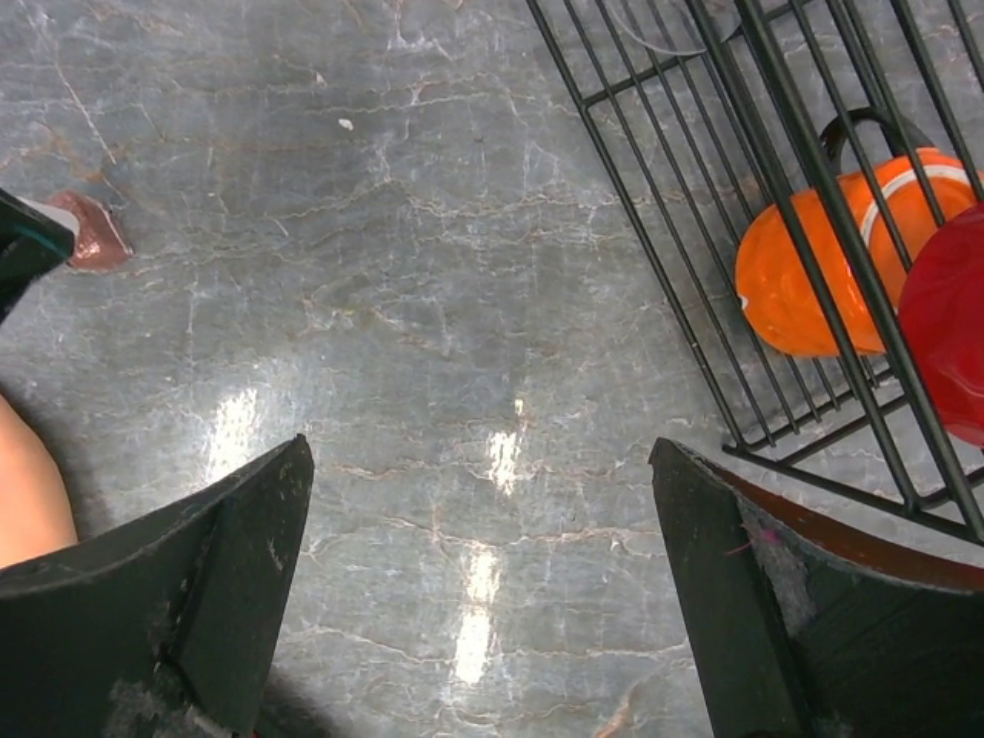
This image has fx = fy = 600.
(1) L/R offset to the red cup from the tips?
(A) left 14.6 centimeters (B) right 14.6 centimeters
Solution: (B)
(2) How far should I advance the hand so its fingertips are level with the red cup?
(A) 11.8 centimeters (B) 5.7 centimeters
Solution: (B)
